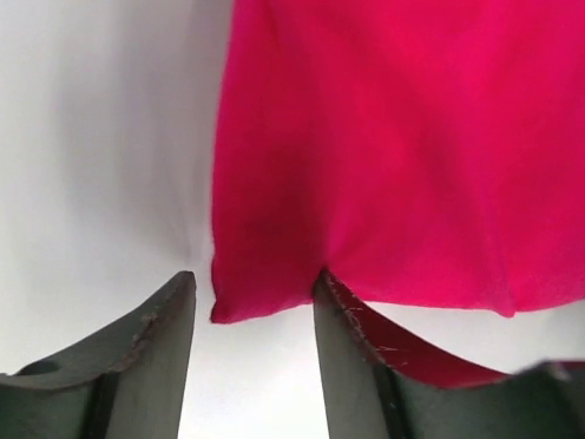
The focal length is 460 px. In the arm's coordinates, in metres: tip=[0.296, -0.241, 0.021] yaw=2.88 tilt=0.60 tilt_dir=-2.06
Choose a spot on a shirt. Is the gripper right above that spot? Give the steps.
Shirt: pixel (407, 117)
Spot straight below the gripper: (250, 278)
Gap right in the image ≈ 0.047 m
Gap up in the image ≈ 0.052 m
Image right, in the arm's axes = (cos(yaw), sin(yaw)) = (cos(2.88), sin(2.88)) = (-0.966, 0.259)
Image up, in the arm's axes = (-sin(yaw), cos(yaw)) = (-0.259, -0.966)
Move = gap right × image right + gap up × image up = 0.047 × (-0.966, 0.259) + 0.052 × (-0.259, -0.966) = (-0.059, -0.038) m
Goal = tip + move = (0.296, -0.241) + (-0.059, -0.038) = (0.237, -0.279) m
Distance to move = √((-0.059)² + (-0.038)²) = 0.070 m
Lined up (within 0.02 m)? 0.070 ≥ 0.02, so no
